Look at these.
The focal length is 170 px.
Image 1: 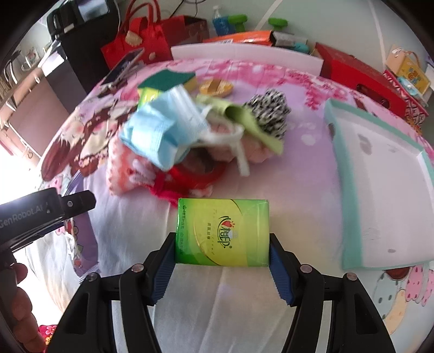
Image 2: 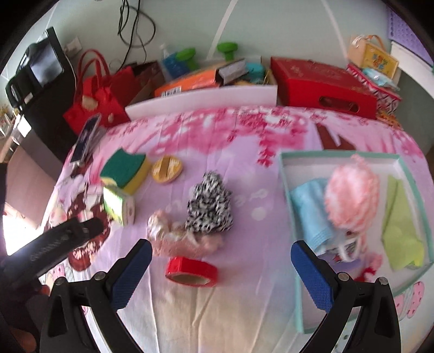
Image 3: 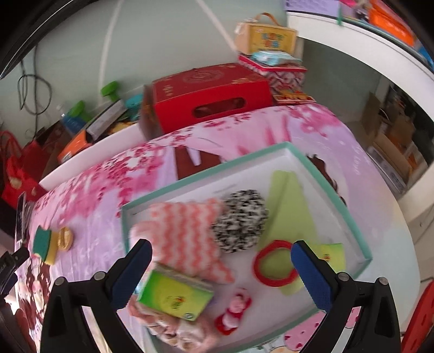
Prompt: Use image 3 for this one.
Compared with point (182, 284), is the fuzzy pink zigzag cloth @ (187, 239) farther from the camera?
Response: yep

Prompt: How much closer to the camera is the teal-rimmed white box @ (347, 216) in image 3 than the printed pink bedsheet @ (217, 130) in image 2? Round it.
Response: 0.12 meters

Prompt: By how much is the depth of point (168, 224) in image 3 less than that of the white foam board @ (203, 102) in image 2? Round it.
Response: 0.21 meters

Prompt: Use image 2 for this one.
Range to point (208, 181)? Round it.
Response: 0.20 meters

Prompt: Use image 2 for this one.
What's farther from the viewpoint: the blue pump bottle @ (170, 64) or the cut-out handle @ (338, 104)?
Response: the blue pump bottle

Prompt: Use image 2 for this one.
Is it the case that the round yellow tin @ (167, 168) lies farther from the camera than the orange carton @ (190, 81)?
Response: nope

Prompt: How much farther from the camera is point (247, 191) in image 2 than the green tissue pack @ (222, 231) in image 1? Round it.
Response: 0.13 meters

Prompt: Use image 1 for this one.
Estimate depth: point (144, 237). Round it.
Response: 0.14 meters

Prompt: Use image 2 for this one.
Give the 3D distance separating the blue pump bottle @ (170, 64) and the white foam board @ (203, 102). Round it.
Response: 0.32 meters

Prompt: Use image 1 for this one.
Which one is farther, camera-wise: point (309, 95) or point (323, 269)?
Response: point (309, 95)

